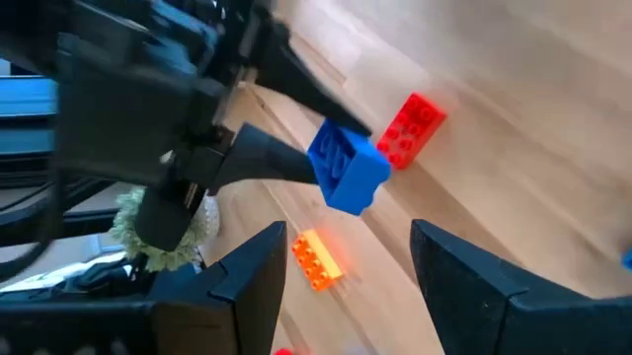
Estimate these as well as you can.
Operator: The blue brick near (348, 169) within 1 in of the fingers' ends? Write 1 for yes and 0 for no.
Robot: 0
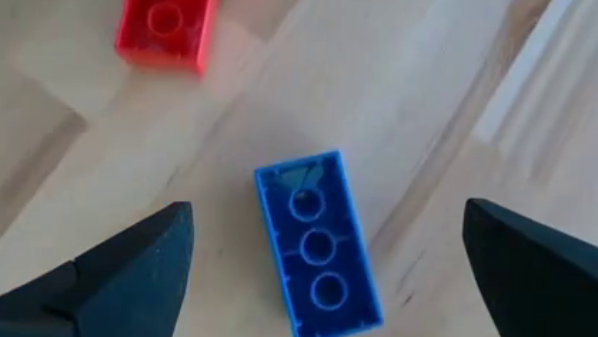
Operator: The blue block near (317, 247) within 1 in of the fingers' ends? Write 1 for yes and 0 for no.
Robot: 0
